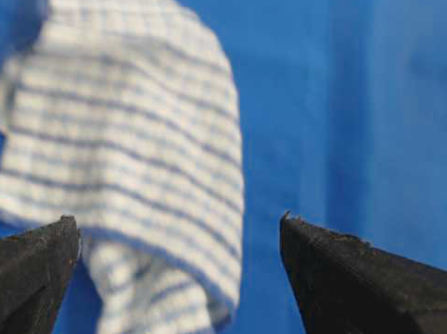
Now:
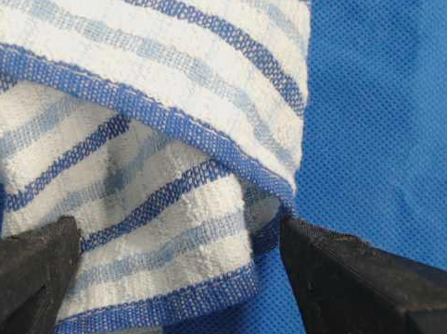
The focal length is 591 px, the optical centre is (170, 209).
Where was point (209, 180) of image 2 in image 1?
[189, 313]
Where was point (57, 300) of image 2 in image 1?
on the gripper
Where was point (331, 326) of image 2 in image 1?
on the gripper
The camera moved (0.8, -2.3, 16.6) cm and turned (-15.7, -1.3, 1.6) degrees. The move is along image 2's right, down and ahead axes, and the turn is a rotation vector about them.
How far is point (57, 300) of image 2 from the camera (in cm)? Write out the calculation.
Match in image 1: it moves with the camera, so can't triangulate
Depth by eye ≈ 14.9 cm
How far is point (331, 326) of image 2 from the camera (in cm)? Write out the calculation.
Match in image 1: it moves with the camera, so can't triangulate
Depth by eye ≈ 13.4 cm
